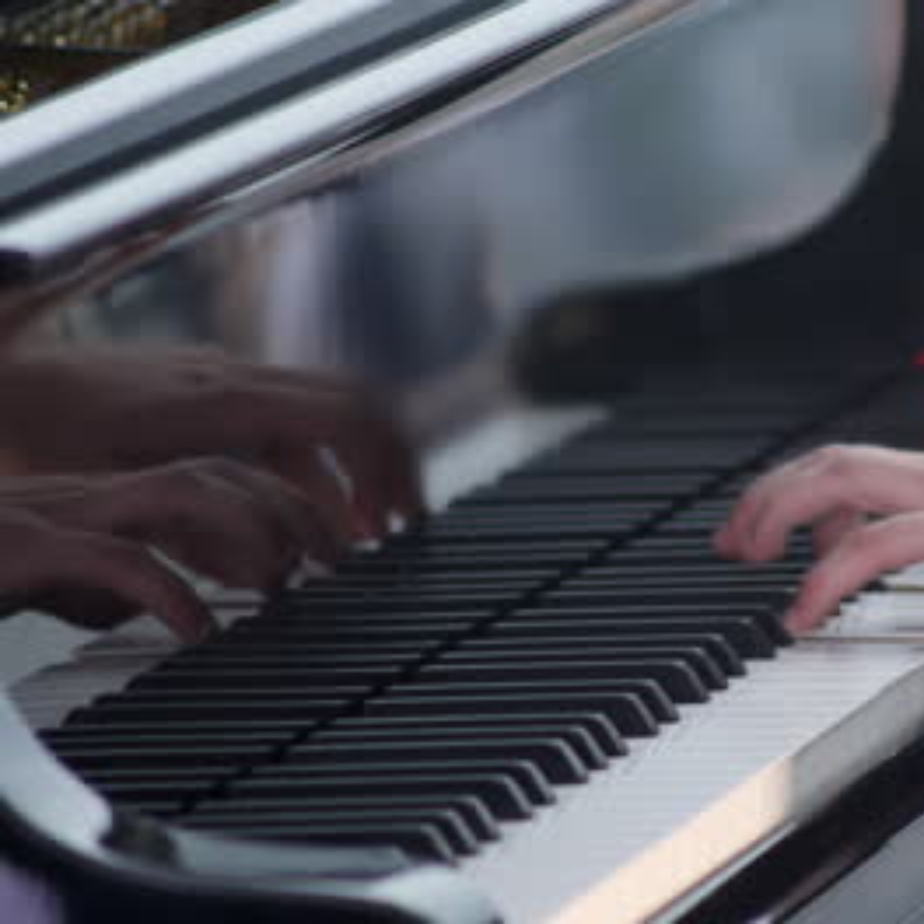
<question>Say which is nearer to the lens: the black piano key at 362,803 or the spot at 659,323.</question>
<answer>the black piano key at 362,803</answer>
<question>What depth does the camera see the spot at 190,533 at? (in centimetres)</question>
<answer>approximately 131.1 centimetres</answer>
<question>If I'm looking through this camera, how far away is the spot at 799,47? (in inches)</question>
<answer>approximately 63.8 inches</answer>
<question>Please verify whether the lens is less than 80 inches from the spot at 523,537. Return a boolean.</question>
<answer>true</answer>
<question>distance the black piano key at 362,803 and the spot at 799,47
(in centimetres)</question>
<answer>approximately 47.8 centimetres</answer>
